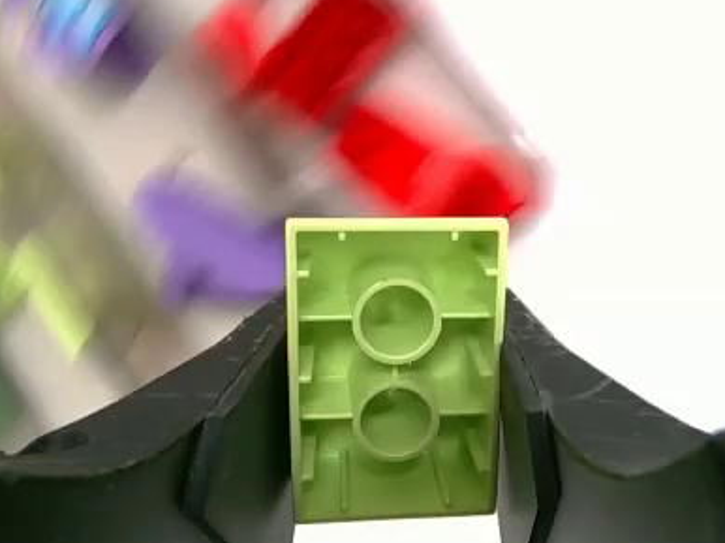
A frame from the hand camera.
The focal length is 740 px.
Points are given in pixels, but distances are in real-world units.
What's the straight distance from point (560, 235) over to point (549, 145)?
It's about 3.5cm.
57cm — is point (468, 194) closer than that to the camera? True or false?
True.
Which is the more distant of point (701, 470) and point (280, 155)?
Point (280, 155) is the more distant one.
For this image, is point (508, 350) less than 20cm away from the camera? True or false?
True.
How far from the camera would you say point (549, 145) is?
Looks like 27.4cm.
